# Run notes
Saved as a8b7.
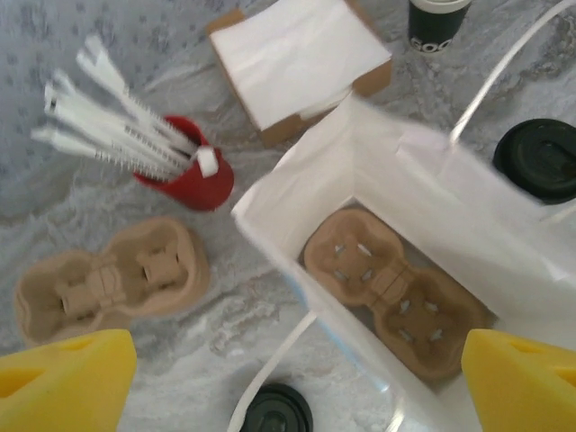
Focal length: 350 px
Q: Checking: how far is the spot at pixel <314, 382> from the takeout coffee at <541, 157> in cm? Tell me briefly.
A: Straight line: 35.0cm.
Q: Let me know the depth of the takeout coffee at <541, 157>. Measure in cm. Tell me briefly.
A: 33.4cm from the camera.
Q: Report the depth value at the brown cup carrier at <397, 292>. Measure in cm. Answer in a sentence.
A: I'd estimate 39.8cm.
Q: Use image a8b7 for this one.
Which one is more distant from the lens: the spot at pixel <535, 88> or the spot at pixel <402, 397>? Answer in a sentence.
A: The more distant is the spot at pixel <535, 88>.
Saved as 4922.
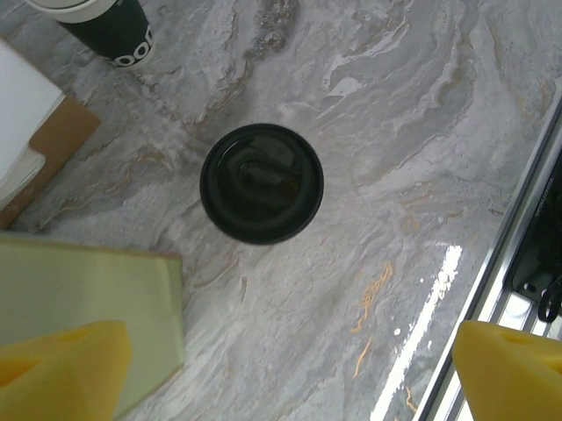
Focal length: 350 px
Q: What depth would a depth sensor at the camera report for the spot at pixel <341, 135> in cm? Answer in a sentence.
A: I'd say 36.4cm.
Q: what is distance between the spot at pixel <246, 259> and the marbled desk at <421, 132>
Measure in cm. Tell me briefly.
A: approx 22.5cm
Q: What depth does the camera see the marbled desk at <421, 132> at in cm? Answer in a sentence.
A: It's about 35.9cm away.
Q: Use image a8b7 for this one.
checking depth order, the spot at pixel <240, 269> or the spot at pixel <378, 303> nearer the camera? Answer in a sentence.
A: The spot at pixel <378, 303> is closest.
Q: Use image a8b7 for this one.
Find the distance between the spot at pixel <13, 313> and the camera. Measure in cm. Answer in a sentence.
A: That's 54.0cm.
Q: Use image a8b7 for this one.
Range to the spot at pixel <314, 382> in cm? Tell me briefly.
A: About 43.4cm from the camera.
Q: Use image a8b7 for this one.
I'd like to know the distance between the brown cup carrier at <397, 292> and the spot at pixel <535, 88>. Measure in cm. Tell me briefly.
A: Straight line: 34.3cm.
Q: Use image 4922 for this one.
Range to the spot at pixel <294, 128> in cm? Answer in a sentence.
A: It's roughly 36.8cm from the lens.
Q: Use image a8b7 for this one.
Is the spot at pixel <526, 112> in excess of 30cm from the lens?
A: yep
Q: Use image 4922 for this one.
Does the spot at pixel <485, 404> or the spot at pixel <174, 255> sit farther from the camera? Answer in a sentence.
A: The spot at pixel <174, 255> is the farther one.
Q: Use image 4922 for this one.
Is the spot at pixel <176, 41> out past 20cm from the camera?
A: yep
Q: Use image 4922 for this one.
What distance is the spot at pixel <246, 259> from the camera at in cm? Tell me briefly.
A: Approximately 34.8cm.
